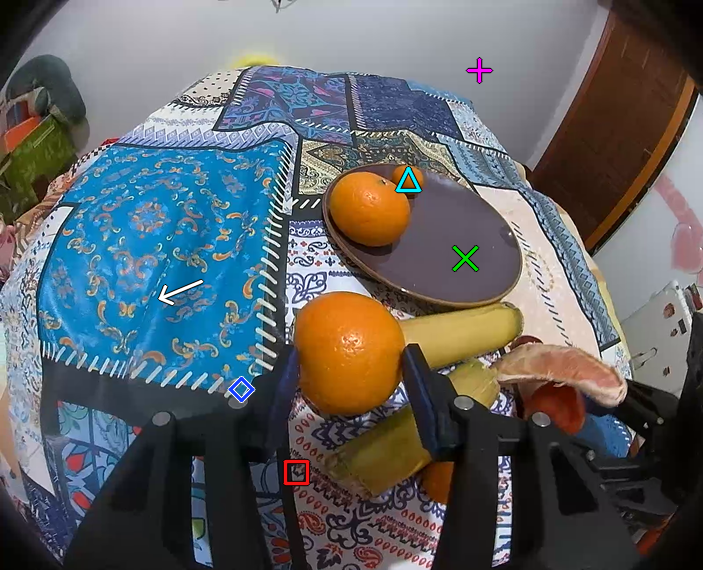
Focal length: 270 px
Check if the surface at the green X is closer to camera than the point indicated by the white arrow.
nope
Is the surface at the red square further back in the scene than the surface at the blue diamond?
nope
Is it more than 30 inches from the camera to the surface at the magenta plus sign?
yep
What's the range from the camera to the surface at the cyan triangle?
10.3 inches, roughly.
